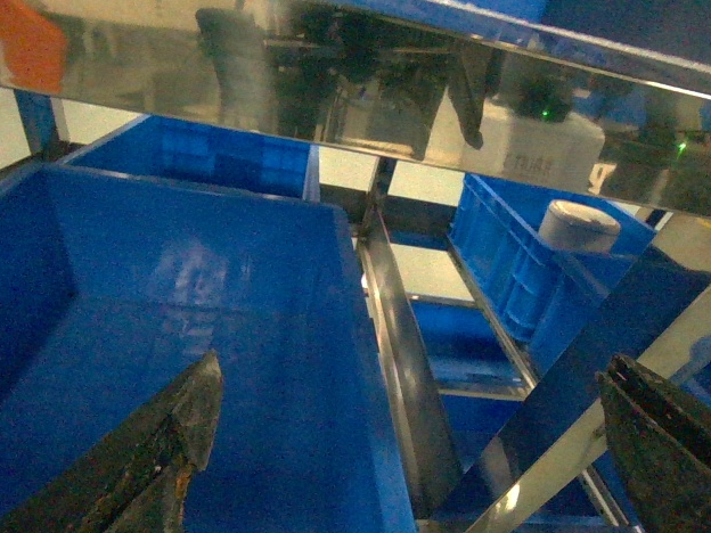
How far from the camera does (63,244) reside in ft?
1.822

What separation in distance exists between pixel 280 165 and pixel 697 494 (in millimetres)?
967

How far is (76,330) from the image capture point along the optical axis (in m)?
0.542

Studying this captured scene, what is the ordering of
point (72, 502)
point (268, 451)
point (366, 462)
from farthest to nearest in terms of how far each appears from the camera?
point (268, 451)
point (366, 462)
point (72, 502)

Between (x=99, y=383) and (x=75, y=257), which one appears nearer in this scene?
(x=99, y=383)

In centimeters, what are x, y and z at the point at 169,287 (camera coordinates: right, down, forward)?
(-24.3, 2.8, 60.3)

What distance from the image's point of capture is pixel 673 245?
195 millimetres

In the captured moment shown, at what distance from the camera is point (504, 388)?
684 millimetres

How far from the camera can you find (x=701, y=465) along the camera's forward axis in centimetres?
7.1

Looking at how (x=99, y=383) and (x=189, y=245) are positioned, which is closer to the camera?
(x=99, y=383)

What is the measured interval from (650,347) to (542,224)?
0.800 meters

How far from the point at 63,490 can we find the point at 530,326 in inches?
27.85

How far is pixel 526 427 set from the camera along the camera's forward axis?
11.15 inches

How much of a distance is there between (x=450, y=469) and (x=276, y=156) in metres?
0.735

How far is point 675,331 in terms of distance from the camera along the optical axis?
0.199 m

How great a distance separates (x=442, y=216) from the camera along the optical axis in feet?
3.540

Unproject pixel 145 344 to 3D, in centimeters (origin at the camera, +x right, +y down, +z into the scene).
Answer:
(-24.8, 9.3, 54.4)

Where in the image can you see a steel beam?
(448, 93)
